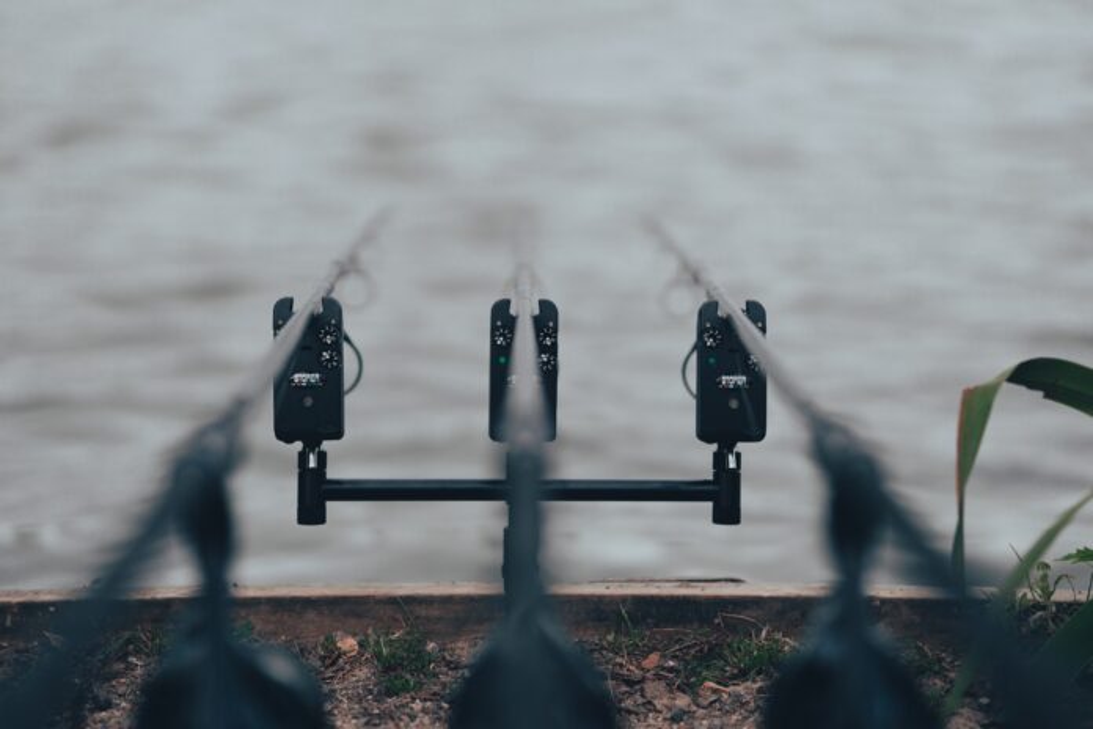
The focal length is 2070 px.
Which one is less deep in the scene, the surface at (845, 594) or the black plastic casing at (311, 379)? the surface at (845, 594)
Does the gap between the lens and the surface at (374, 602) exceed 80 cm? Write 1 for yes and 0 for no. 1
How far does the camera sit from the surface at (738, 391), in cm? about 143.4 cm
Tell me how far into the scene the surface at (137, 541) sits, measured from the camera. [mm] about 801 mm
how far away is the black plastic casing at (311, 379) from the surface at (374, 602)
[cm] about 25.2 cm
